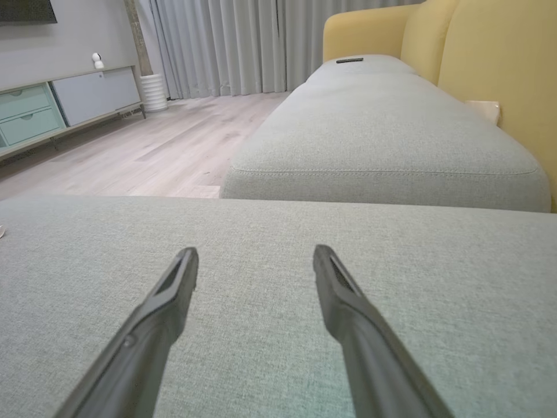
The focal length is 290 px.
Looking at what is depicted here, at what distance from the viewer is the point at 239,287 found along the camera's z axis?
0.196m

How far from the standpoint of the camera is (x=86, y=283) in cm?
21.0

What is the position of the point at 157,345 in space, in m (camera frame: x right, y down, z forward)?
(-0.031, 0.035, 0.068)

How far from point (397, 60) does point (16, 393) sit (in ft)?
6.868

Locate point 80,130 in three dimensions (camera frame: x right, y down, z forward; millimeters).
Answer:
(-1830, -735, 2534)

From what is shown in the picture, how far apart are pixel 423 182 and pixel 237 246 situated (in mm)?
359

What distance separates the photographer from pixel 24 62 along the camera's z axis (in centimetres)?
200.1

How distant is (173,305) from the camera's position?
0.079m

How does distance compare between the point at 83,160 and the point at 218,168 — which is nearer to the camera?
the point at 218,168

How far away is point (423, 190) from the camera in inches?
18.74

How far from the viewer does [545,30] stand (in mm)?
571

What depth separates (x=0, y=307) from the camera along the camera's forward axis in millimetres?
190

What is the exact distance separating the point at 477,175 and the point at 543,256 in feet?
0.937

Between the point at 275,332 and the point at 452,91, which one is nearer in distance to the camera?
the point at 275,332

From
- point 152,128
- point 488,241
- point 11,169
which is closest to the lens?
point 488,241

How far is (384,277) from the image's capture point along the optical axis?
0.201 metres

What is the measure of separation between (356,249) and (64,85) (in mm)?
2543

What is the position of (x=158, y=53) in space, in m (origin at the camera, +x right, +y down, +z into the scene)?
(-1.524, -1.964, 3.619)

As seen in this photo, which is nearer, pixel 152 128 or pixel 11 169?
pixel 11 169

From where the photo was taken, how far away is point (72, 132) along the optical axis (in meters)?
2.438

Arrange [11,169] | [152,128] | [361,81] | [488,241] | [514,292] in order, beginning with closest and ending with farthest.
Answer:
1. [514,292]
2. [488,241]
3. [361,81]
4. [11,169]
5. [152,128]

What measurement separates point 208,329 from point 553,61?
725mm

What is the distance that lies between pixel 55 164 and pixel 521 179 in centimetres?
233.3
